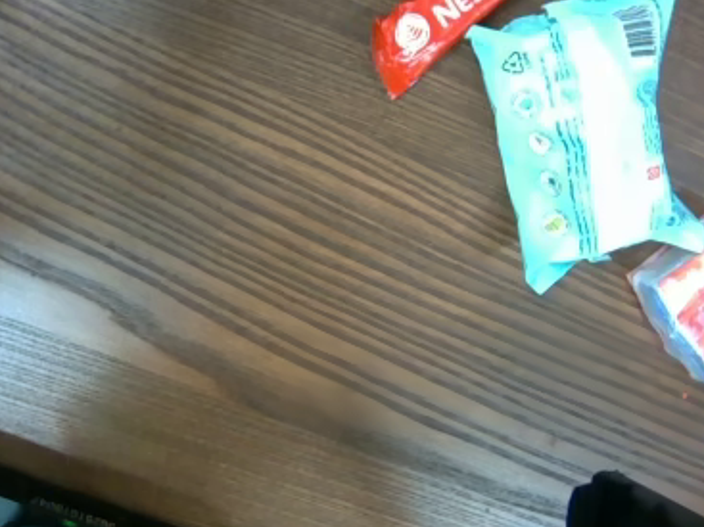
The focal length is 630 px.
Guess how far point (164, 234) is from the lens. Point (164, 234) sits about 0.297 metres away.
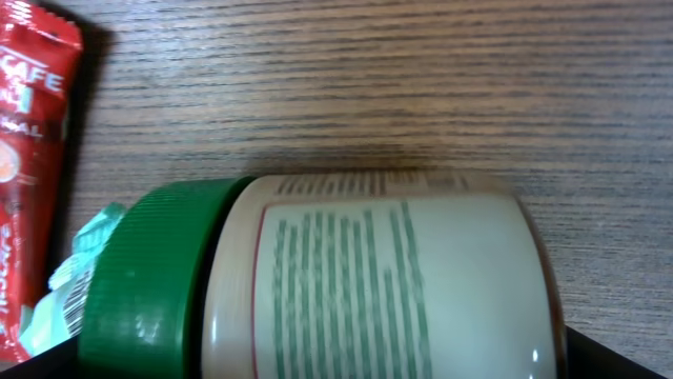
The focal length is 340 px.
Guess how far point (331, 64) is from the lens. Point (331, 64) sits about 0.102 metres away.
